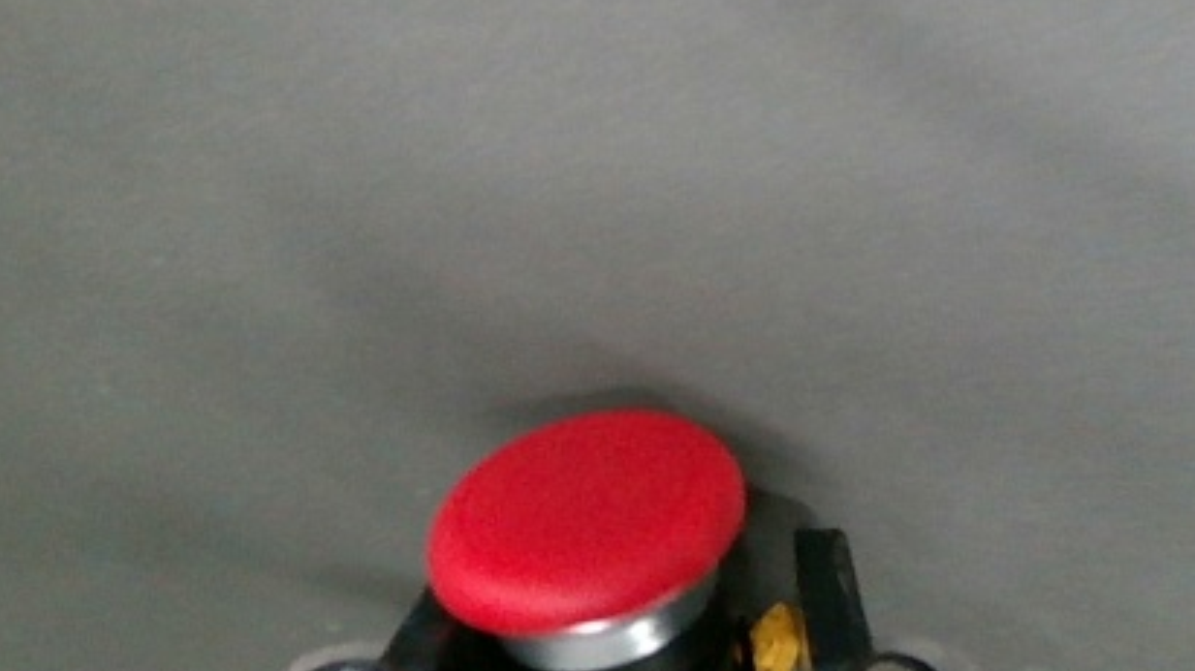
| the red-capped button at (594, 515) - width | 3.8 centimeters |
| the red-capped button at (594, 515) depth value | 13.2 centimeters |
